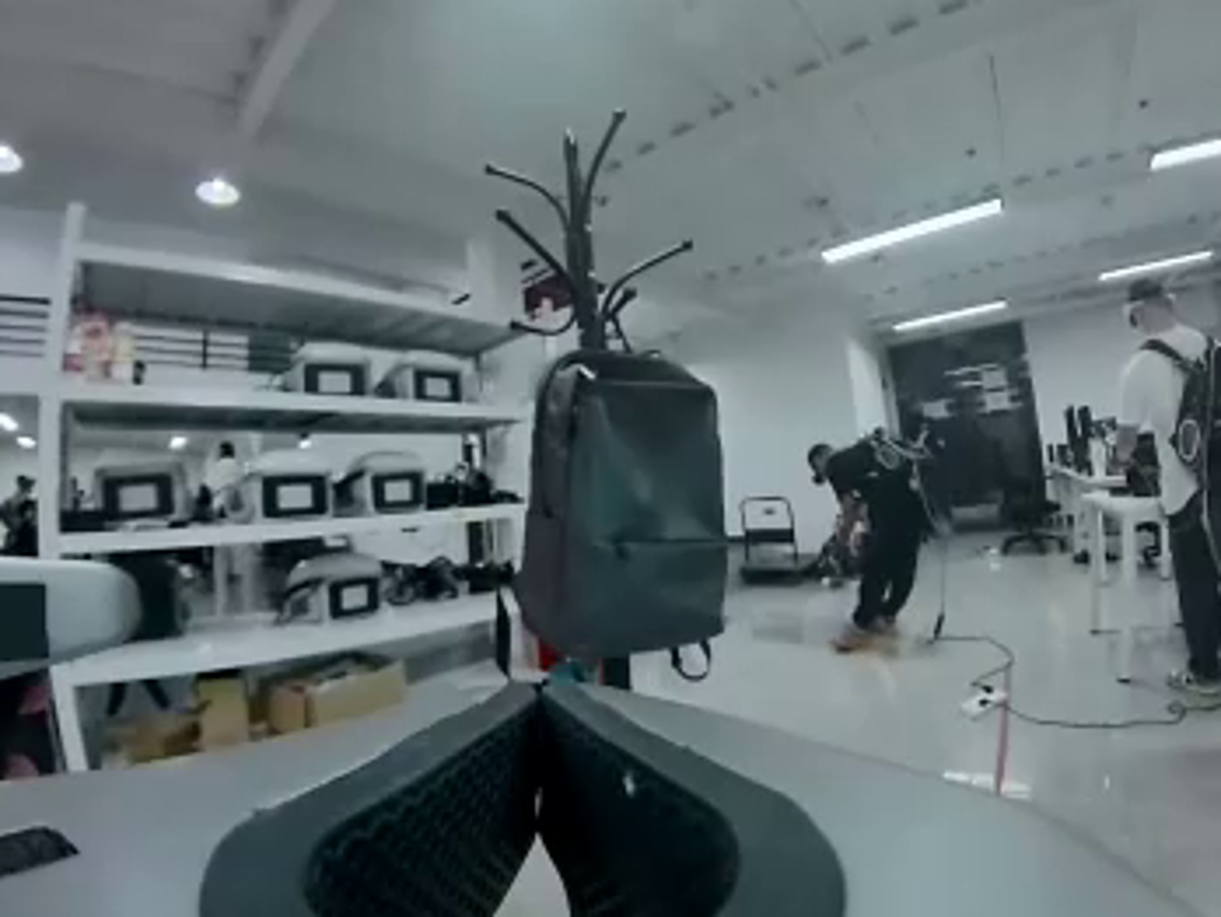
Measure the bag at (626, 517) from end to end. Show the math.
Physical size ~ 41.7 cm
Opposite edges: (614, 656), (642, 356)
Size in pixels = sqrt((642 - 614)**2 + (656 - 356)**2) = 301 px
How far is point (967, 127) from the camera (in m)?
2.229
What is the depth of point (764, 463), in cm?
463.8
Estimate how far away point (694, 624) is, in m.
0.682
